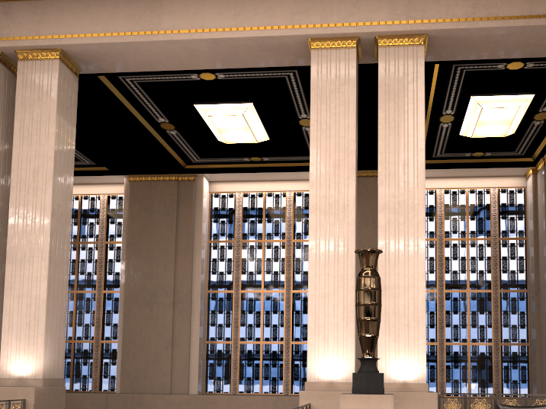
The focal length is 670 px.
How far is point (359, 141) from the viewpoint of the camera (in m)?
15.1

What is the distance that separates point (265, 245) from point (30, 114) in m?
7.82

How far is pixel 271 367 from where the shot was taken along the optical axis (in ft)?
55.5

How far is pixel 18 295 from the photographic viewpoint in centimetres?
1061

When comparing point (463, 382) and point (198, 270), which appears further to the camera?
point (198, 270)

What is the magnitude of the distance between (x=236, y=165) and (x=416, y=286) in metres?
8.66

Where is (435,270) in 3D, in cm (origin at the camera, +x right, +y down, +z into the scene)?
(413, 165, 1689)

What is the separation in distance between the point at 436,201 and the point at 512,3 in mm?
7599

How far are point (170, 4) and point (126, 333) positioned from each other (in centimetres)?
893

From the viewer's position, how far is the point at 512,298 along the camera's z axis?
16385 mm

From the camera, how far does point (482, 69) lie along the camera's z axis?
11947 mm

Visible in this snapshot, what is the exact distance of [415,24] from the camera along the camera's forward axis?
1048 cm

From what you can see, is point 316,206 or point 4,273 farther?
point 4,273

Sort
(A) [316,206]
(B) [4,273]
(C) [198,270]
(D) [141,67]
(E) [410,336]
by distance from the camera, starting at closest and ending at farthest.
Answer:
(E) [410,336], (A) [316,206], (B) [4,273], (D) [141,67], (C) [198,270]

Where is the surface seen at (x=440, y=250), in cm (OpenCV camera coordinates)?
(427, 115, 1698)

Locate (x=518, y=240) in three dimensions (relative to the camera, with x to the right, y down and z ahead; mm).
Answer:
(6222, 882, 16734)

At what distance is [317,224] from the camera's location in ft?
33.2

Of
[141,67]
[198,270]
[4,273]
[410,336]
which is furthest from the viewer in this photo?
[198,270]

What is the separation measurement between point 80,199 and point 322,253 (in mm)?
10783

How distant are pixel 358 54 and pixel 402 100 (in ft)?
4.09

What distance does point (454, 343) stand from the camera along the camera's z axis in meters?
16.3

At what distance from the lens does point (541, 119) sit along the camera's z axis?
551 inches
